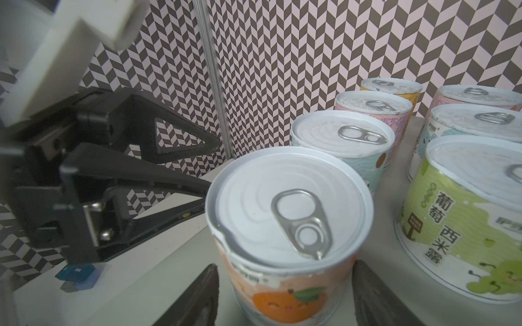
camera range to the green grape can seen at x=457, y=224: 97 mm
true length of the silver pull-tab lid seen at x=314, y=223: 30 mm
the silver pull-tab lid seen at x=314, y=223 width, estimated: 18 mm
lens-to-silver pull-tab lid seen at x=314, y=223 distance: 71 mm
distance camera to the light blue coconut can seen at x=348, y=135: 135 mm
